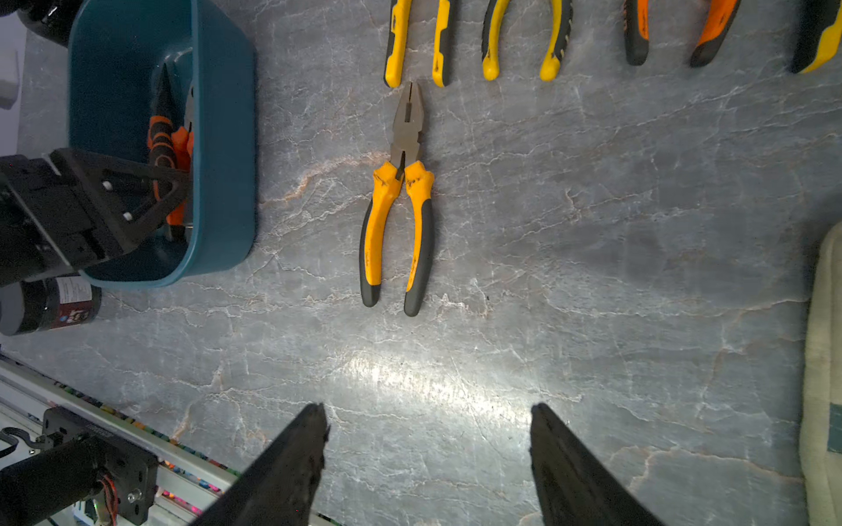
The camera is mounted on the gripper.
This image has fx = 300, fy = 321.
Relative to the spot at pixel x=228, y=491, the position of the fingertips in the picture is higher.
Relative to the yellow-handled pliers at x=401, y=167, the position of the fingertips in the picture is lower.
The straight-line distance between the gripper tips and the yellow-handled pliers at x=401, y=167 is 18 centimetres.
